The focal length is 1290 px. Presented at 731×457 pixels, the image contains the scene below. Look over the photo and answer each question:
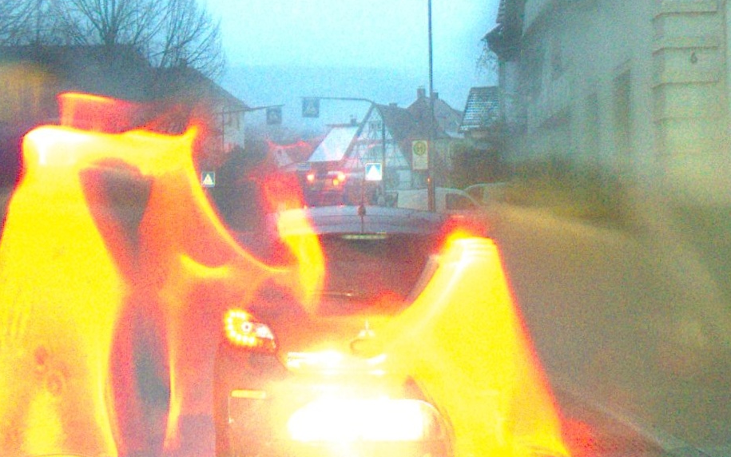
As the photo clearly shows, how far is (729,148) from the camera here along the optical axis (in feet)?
47.7

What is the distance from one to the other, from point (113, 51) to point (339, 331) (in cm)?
4069

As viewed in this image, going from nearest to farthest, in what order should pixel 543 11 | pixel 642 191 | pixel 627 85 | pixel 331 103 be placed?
pixel 642 191, pixel 627 85, pixel 543 11, pixel 331 103

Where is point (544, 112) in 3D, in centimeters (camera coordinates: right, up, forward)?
(388, 240, 2797)

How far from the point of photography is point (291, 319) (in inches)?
254

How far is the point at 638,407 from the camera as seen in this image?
9564mm

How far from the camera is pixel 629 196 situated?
56.4ft

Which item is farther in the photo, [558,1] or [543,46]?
[543,46]

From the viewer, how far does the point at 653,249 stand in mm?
15611

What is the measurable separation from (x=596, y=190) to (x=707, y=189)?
17.5 feet

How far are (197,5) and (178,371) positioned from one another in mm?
39649

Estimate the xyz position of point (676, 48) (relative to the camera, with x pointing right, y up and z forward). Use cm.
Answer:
(350, 193, 1457)

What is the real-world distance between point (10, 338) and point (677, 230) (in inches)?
292

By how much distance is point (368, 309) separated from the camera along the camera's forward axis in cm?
638

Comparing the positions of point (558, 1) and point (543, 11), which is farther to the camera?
point (543, 11)

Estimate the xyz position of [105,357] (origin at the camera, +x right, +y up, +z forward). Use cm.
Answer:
(-281, -132, 1388)

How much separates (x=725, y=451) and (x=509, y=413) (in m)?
2.10

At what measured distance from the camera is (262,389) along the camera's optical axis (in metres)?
6.36

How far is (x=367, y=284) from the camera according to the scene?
644 cm

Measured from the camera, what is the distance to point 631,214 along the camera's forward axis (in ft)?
56.0

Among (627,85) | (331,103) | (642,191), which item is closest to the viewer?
(642,191)

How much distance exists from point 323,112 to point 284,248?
5470cm

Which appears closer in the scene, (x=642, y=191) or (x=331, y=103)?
(x=642, y=191)
